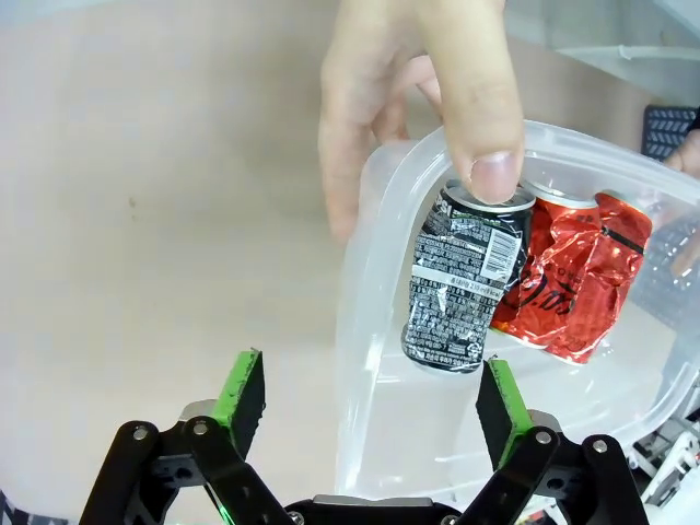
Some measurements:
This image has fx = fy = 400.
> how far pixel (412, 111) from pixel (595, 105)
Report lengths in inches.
about 9.3 inches
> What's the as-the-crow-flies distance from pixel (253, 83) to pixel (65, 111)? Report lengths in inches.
about 6.3 inches
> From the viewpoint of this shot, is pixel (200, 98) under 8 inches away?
nope
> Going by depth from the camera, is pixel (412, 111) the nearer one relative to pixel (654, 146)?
yep
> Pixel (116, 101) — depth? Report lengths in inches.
about 10.1 inches
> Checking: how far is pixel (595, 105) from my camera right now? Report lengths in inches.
about 14.4 inches
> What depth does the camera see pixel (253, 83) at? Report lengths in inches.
about 11.1 inches
